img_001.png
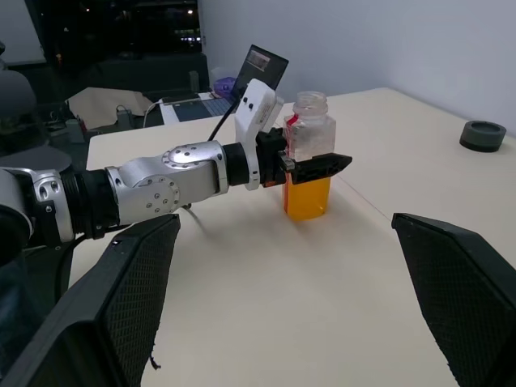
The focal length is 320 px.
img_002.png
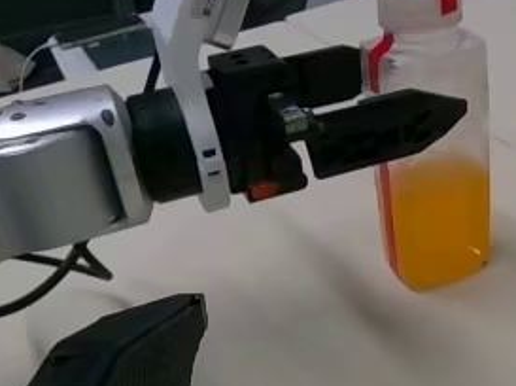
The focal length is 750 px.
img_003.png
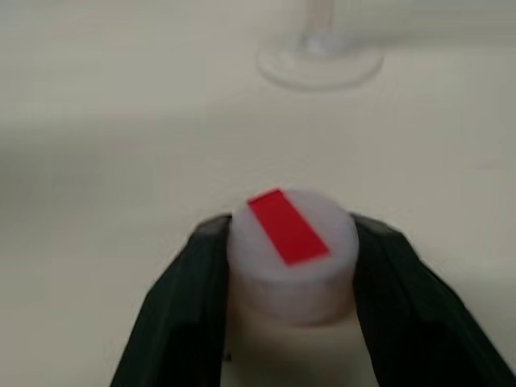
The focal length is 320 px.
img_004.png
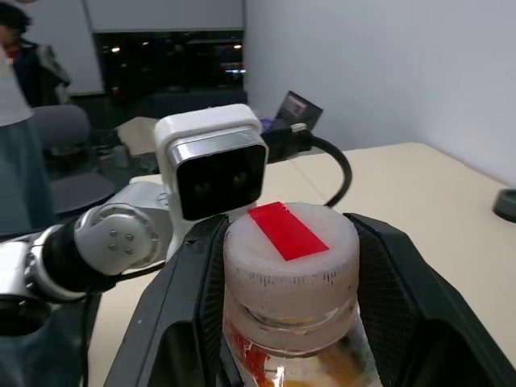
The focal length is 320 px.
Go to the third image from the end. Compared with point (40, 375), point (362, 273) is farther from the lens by 0.337 m.
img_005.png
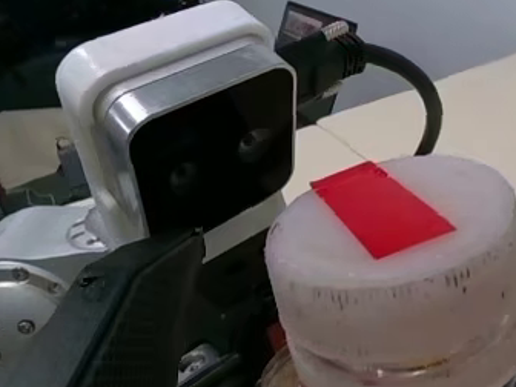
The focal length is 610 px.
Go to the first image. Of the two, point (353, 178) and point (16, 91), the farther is point (16, 91).
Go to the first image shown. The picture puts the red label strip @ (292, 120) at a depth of 0.352 m.
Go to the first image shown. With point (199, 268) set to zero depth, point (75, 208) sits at -0.078 m.
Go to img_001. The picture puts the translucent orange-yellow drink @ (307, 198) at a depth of 0.407 m.
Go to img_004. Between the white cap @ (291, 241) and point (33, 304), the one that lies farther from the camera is point (33, 304).
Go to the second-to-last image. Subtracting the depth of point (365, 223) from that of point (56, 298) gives 0.166 m.
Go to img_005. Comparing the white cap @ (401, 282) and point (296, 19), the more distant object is point (296, 19).
